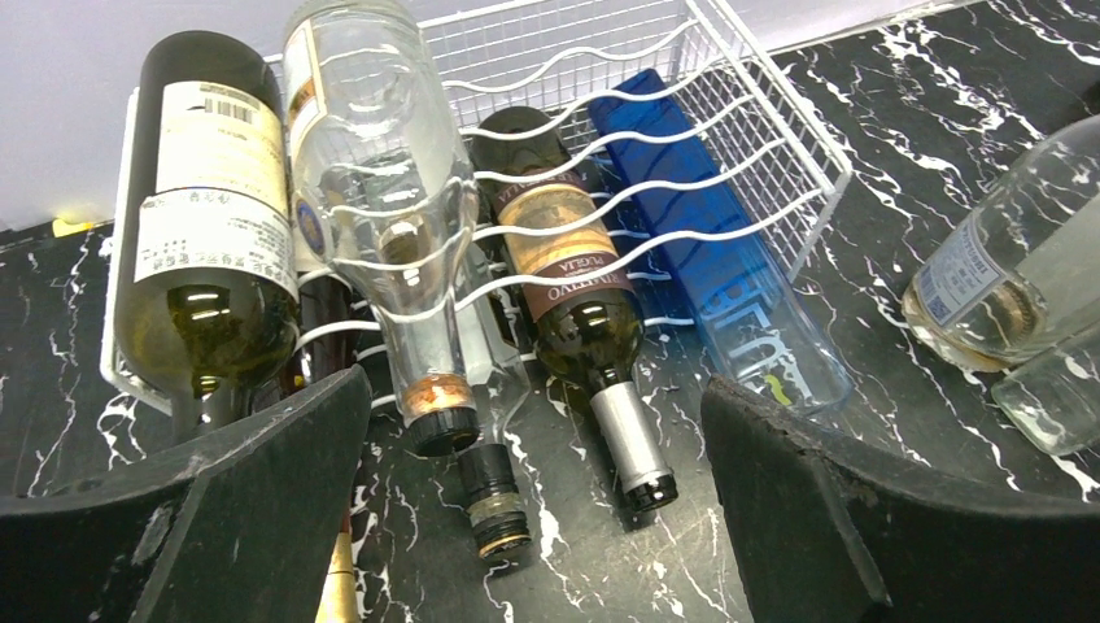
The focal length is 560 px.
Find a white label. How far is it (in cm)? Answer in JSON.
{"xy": [960, 273], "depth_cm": 33.5}
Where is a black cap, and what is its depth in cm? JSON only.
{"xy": [445, 431], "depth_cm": 21.8}
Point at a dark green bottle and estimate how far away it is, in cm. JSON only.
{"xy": [208, 286], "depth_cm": 23.5}
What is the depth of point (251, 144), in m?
0.285
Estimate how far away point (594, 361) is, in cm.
33.6
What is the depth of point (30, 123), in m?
0.430
